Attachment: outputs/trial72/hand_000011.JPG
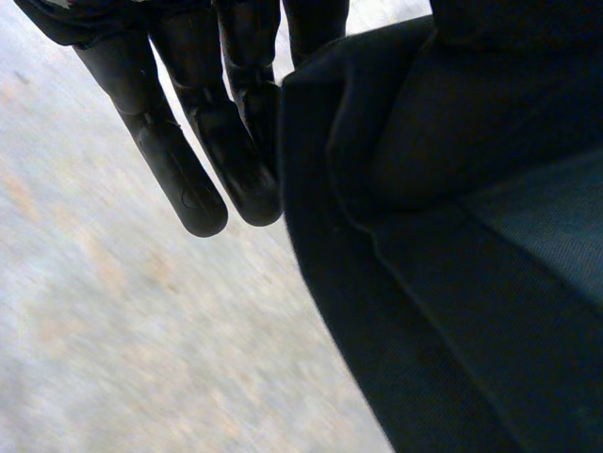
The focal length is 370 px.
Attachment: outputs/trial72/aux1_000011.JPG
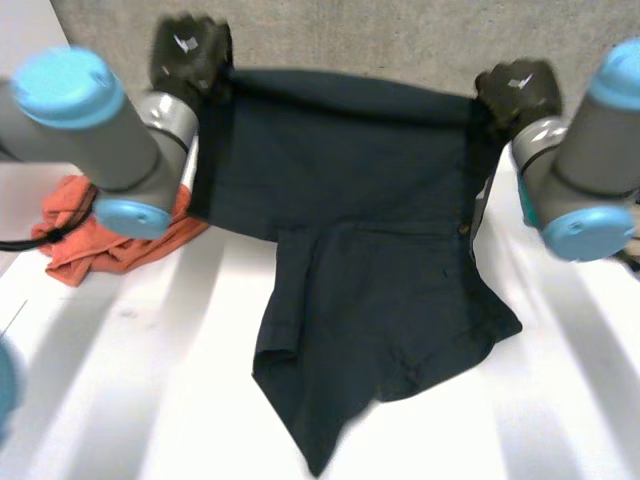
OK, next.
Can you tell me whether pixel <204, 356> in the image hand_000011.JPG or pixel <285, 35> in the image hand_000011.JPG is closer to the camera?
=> Pixel <204, 356> in the image hand_000011.JPG
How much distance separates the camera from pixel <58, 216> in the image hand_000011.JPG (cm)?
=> 48.0 cm
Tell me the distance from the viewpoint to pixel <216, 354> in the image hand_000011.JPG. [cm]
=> 46.9 cm
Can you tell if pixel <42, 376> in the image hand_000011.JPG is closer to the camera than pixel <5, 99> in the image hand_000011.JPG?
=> Yes
